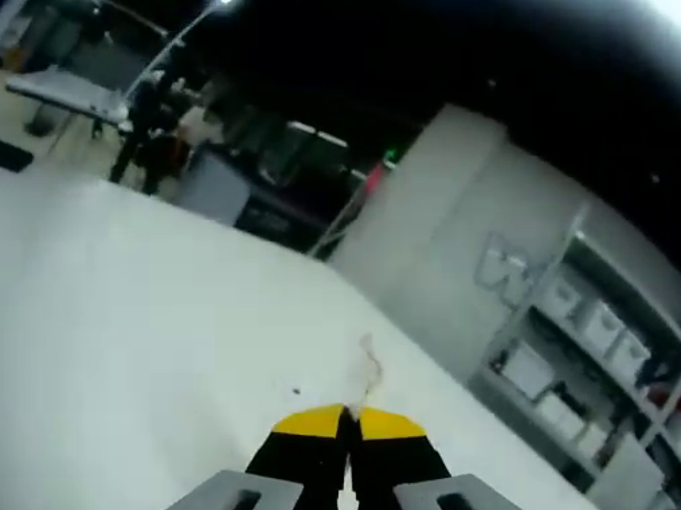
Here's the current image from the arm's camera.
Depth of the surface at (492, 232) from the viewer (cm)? 249.8 centimeters.
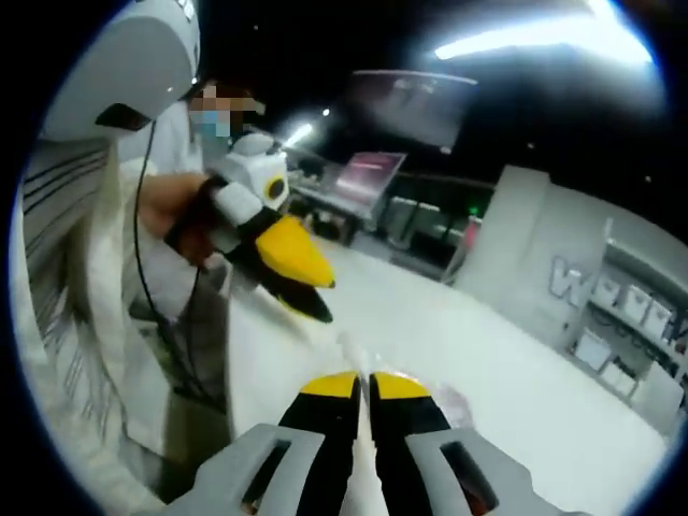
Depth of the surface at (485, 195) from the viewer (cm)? 316.3 centimeters.
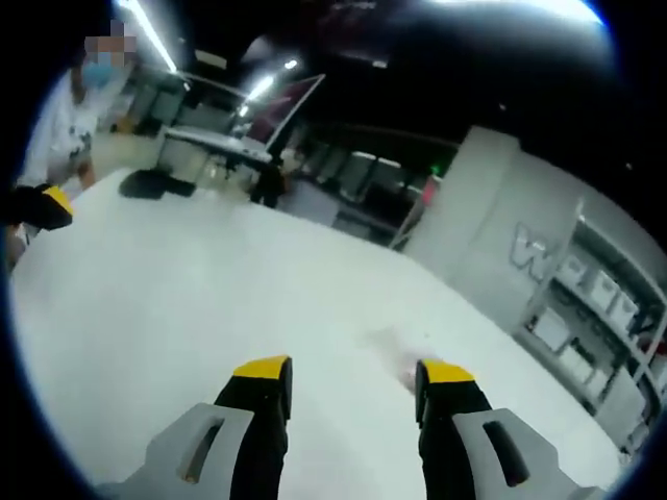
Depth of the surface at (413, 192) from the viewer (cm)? 324.2 centimeters.
